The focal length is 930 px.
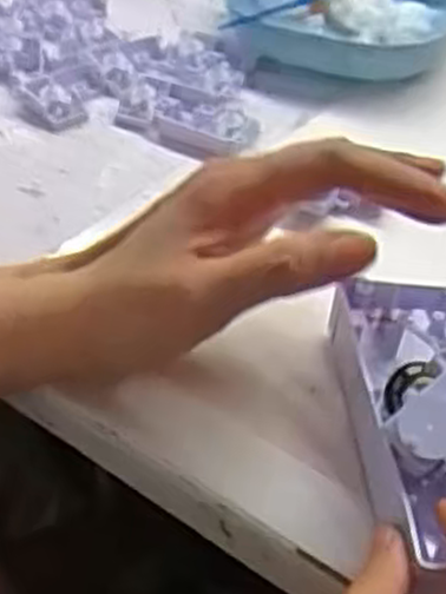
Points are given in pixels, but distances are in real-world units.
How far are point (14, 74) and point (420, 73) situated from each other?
229 mm

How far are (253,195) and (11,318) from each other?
9.7cm

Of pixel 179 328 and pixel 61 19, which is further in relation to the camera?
pixel 61 19

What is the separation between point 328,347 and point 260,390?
3.5 centimetres

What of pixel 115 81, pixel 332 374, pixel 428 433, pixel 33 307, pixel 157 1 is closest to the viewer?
pixel 428 433

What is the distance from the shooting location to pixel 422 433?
11.80 inches

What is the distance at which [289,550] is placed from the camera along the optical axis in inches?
12.66

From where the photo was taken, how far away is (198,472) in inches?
13.33

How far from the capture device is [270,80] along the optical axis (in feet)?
1.829

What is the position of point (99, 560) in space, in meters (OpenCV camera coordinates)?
(-0.157, 0.334, 1.152)

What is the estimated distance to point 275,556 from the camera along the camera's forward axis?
329 millimetres

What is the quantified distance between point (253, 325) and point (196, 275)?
0.095 m

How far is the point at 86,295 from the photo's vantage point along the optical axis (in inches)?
12.78

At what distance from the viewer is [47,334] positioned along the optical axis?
1.094ft

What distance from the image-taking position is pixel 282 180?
0.313 metres

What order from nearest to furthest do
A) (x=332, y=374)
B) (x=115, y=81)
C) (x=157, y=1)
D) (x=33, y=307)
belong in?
(x=33, y=307) < (x=332, y=374) < (x=115, y=81) < (x=157, y=1)

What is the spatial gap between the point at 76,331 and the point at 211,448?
6.6 centimetres

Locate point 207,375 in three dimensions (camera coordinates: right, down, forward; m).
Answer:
(-0.006, 0.032, 0.376)

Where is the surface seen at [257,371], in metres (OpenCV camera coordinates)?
(0.014, 0.031, 0.381)

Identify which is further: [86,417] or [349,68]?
[349,68]

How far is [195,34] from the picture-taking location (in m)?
0.563

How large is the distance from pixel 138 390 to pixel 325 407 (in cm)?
7.4

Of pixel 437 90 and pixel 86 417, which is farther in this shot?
pixel 437 90
